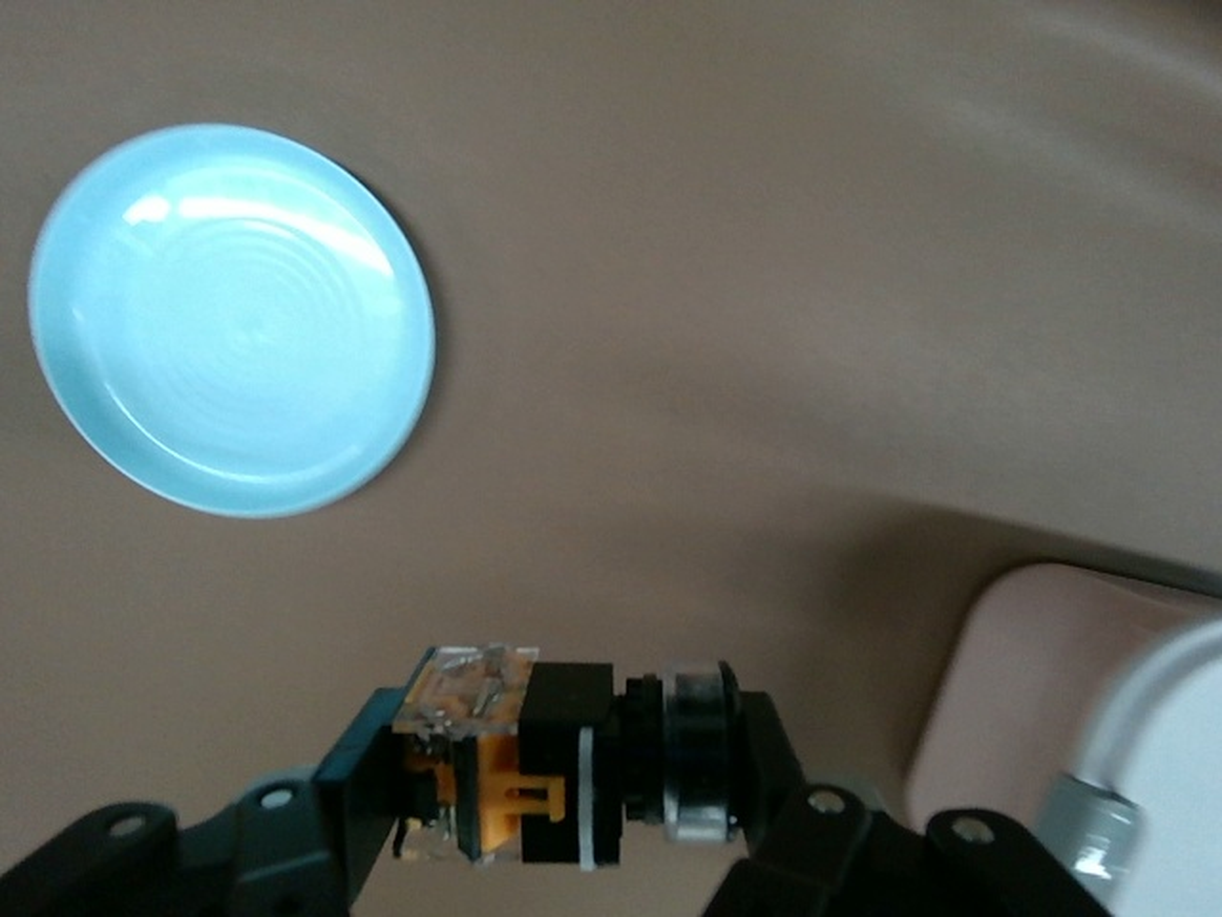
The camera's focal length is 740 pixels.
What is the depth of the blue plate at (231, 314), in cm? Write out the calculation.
Actual size ≈ 18.3 cm
Opposite edges: (100, 452), (363, 188)
Size in pixels = √((363 − 100)² + (452 − 188)²) = 373 px
Distance = focal length × actual size / size in pixels = 740 × 18.3 / 373 = 36.3 cm
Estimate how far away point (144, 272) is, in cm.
35.4
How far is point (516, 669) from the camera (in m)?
0.149
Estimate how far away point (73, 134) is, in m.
0.345
